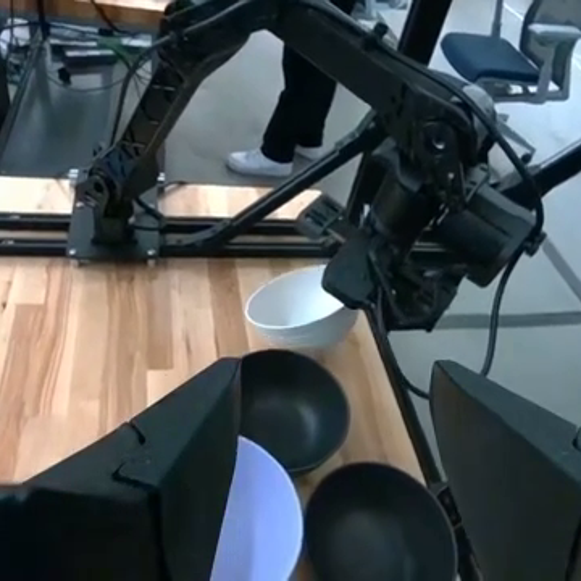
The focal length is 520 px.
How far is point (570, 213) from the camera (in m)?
2.90
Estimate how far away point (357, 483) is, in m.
0.54
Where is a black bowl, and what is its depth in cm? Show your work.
Position in the image: (296, 413)
Edges: (295, 352), (295, 475)
Span in pixels = 475 - 352 = 123 px
Real span: about 14.0 cm
Depth = focal length * real span / span in pixels = 520 * 14.0 / 123 = 59.2 cm
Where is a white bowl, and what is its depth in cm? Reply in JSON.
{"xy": [278, 317], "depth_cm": 70.8}
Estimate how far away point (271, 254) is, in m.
0.85
